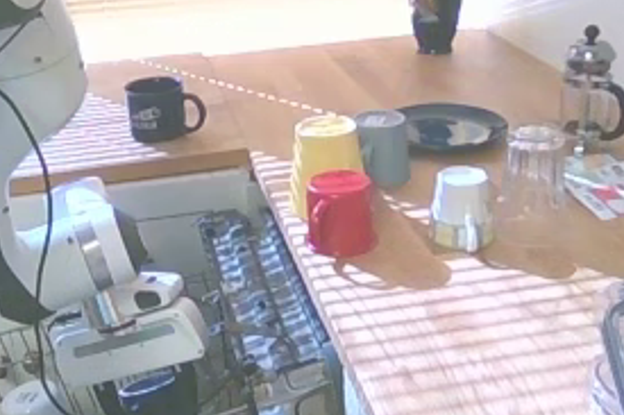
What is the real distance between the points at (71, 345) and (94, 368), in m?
0.041
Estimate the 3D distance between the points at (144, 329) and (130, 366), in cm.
5.3
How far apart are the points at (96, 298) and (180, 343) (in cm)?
11.8
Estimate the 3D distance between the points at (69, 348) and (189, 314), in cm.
16.8
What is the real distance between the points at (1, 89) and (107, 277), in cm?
25.7
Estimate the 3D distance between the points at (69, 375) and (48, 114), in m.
0.417
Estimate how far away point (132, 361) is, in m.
1.115
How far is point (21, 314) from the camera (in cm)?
96.8
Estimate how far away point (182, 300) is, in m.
1.103
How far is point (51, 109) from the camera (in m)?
0.864
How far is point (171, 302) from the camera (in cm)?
108.8
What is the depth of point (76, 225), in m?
0.988
